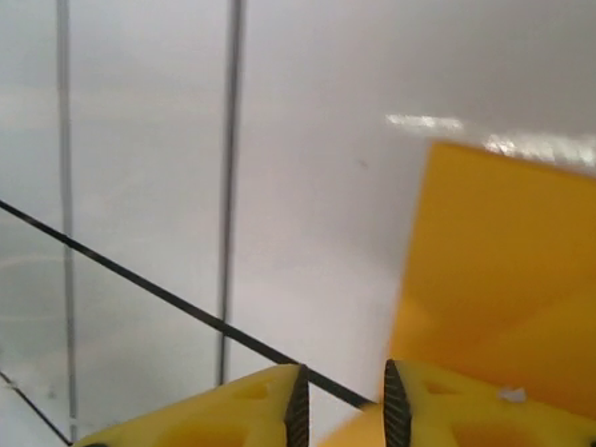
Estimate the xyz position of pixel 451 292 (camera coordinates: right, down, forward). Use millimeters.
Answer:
(31, 14, 106)

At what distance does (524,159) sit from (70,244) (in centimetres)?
19.0

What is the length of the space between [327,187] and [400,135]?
2.4cm

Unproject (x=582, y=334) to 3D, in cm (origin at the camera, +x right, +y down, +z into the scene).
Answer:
(4.9, 1.9, 8.9)

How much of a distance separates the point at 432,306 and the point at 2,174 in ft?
0.770

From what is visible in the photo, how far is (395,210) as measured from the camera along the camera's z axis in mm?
113

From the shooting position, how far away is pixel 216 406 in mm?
75

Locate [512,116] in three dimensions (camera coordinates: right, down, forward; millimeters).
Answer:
(39, -19, 92)

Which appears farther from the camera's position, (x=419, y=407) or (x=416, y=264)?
(x=416, y=264)

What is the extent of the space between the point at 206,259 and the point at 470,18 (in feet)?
0.337

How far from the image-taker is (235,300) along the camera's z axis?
6.13 inches

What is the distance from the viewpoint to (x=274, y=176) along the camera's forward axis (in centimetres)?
13.6

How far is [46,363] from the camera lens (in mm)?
260

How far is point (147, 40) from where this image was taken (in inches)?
6.50

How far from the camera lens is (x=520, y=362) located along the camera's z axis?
0.319ft

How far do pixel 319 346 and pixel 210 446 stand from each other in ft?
0.209

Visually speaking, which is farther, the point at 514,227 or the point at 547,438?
the point at 514,227

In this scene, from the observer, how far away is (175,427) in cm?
7.1

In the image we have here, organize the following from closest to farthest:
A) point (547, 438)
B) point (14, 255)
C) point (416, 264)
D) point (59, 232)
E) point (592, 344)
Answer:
point (547, 438), point (592, 344), point (416, 264), point (59, 232), point (14, 255)

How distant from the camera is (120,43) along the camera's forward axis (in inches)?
6.92

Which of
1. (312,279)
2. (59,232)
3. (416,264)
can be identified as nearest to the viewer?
(416,264)

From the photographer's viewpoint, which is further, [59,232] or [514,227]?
[59,232]
